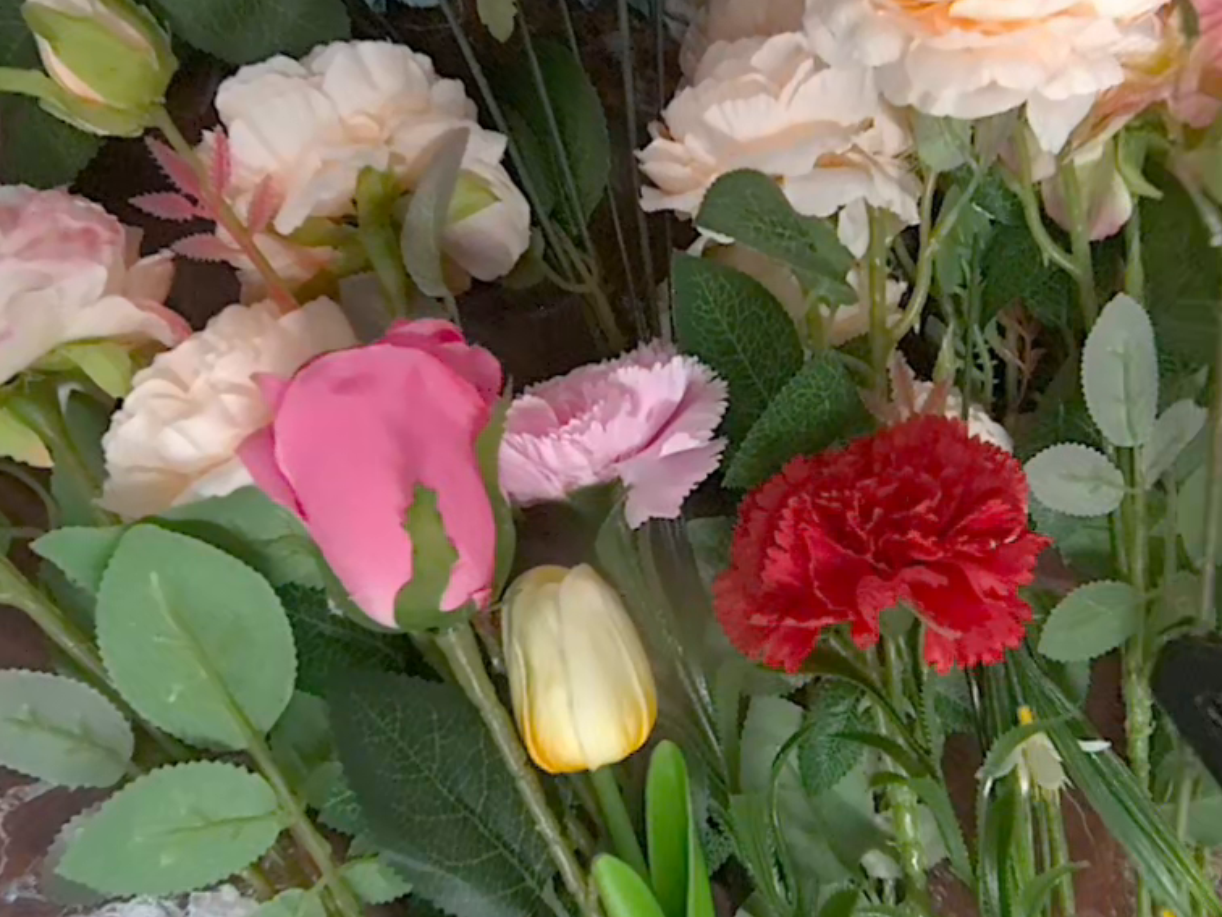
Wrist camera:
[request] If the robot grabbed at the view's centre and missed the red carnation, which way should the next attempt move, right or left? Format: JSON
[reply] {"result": "right"}
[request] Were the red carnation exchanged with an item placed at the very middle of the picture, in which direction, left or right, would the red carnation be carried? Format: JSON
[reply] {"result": "left"}
